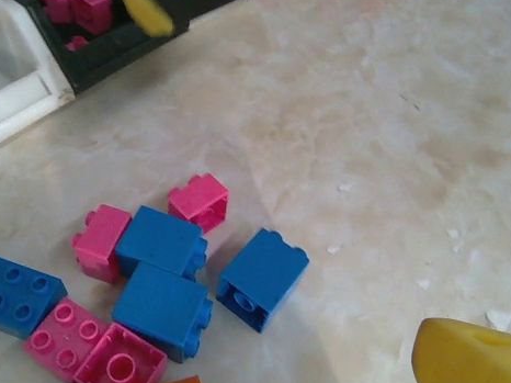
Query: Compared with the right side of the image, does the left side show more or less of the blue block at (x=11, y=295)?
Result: more
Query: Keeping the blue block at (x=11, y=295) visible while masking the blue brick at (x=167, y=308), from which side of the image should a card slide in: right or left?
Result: right
